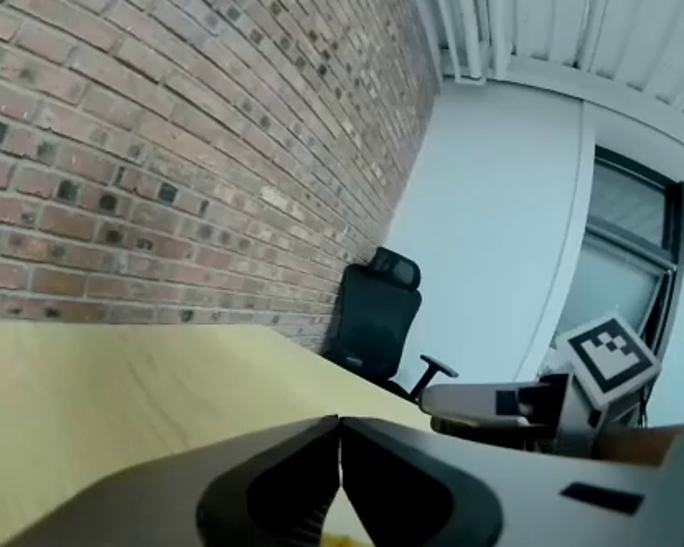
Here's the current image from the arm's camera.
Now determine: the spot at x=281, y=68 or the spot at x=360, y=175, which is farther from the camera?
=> the spot at x=360, y=175
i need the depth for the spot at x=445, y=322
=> 1.46 meters
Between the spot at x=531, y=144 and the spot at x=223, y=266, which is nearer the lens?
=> the spot at x=223, y=266
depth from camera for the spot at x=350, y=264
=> 1.38 meters
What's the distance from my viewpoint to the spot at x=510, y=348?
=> 1.26 meters
